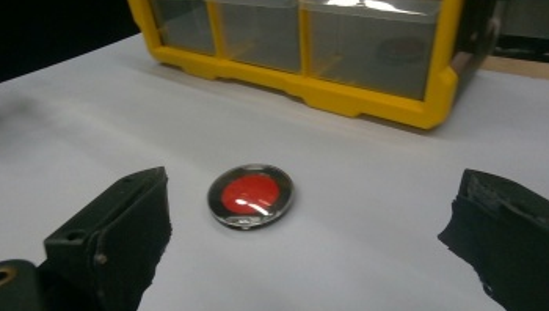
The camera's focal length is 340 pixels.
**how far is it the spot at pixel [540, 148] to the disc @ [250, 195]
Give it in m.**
Roughly 0.222 meters

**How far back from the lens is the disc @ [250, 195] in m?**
Roughly 0.236 meters

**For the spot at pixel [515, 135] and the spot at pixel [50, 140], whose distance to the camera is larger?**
The spot at pixel [50, 140]

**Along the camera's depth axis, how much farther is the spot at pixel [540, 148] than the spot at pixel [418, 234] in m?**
Roughly 0.051 meters

